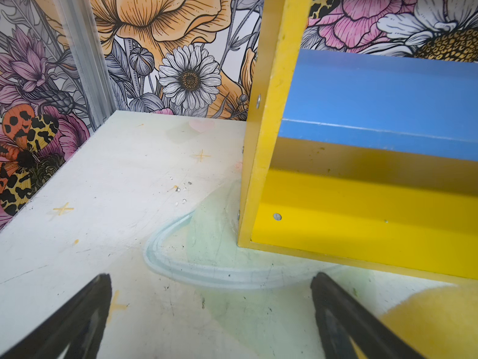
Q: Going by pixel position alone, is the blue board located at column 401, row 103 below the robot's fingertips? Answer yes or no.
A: No.
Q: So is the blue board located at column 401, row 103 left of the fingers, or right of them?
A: Going by the photo, right.
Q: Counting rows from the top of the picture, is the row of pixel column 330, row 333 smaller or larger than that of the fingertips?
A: The row number is larger for pixel column 330, row 333.
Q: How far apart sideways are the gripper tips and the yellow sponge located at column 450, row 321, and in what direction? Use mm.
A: 208 millimetres to the right, roughly.
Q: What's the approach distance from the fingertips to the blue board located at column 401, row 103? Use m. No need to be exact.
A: The blue board located at column 401, row 103 is 0.09 metres ahead.
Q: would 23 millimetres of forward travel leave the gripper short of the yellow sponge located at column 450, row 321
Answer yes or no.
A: yes
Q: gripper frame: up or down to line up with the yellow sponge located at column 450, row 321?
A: It's down.
